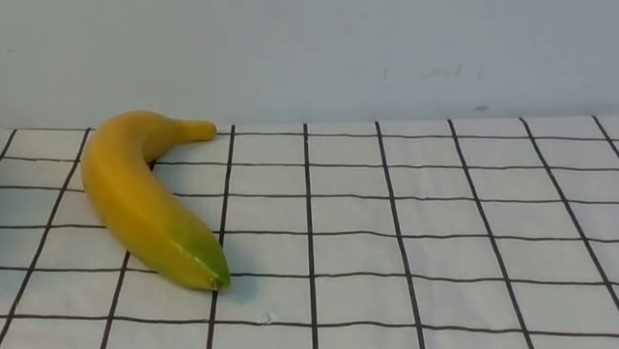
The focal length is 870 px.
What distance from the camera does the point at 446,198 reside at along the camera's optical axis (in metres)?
0.509

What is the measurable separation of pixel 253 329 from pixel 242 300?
2.3cm

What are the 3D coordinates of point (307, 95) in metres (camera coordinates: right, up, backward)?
(-0.002, 0.052, -0.584)

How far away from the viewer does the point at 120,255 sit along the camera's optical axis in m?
0.442

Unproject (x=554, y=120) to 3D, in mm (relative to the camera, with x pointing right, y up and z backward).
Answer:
(160, 34, -603)

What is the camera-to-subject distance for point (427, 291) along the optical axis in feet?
1.409

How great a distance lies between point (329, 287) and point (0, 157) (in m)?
0.237

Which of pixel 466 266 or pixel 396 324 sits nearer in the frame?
pixel 396 324

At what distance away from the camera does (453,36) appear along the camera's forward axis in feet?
1.888

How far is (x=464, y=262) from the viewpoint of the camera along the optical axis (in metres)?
0.452

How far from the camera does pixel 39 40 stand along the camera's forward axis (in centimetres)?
54.9

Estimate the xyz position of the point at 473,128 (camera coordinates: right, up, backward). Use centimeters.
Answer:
(10.6, 2.9, -59.0)

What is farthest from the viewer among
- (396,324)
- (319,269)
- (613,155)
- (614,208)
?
(613,155)

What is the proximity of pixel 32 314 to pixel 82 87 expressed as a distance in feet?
0.686

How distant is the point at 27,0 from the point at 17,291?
0.682ft

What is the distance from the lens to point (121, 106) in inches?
22.63

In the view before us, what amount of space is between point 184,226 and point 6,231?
113 millimetres

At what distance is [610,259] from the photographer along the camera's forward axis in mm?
462

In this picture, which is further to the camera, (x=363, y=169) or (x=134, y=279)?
(x=363, y=169)

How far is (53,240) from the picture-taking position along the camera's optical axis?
0.453 m

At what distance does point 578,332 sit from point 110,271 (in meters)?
0.224

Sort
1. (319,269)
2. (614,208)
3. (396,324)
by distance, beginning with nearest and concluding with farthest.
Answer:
1. (396,324)
2. (319,269)
3. (614,208)

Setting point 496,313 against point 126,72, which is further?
point 126,72
